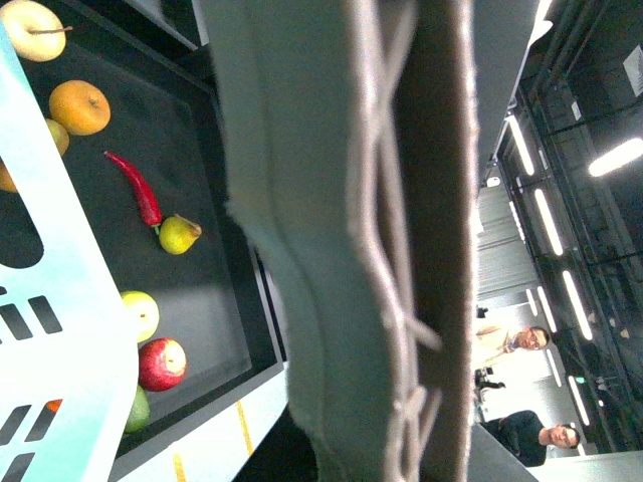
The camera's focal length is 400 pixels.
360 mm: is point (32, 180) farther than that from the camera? No
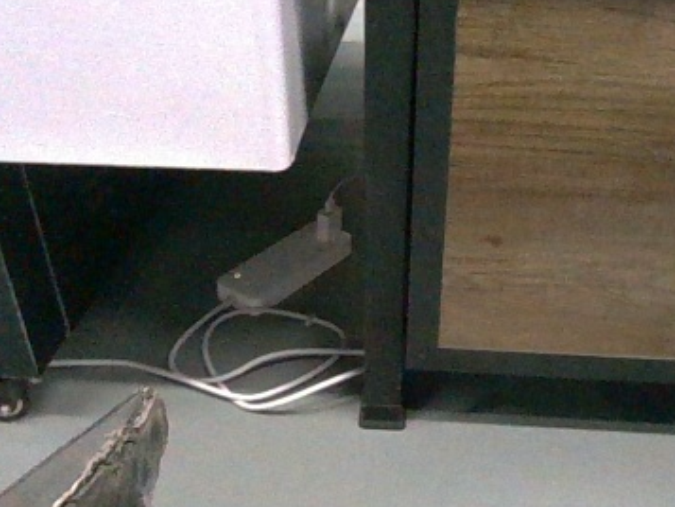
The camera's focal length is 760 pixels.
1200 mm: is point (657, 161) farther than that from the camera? No
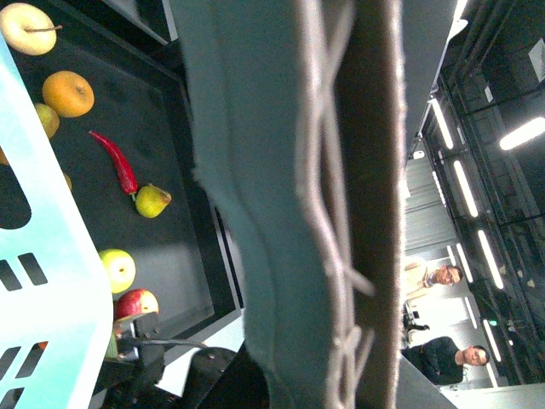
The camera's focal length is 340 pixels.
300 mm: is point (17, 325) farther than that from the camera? No
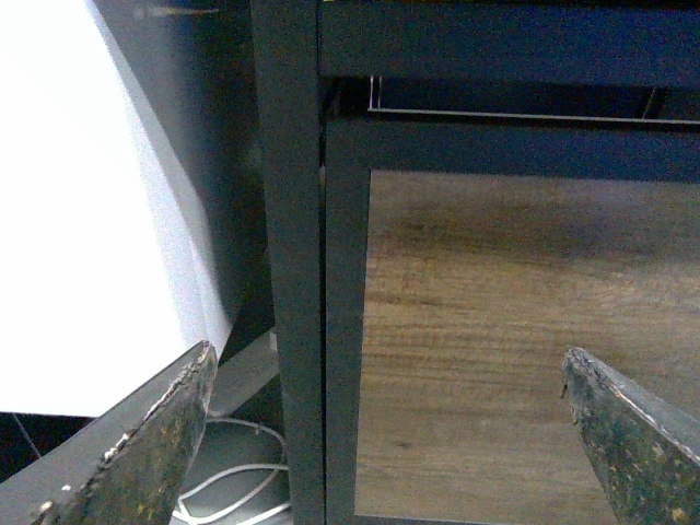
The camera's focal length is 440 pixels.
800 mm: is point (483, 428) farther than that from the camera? No
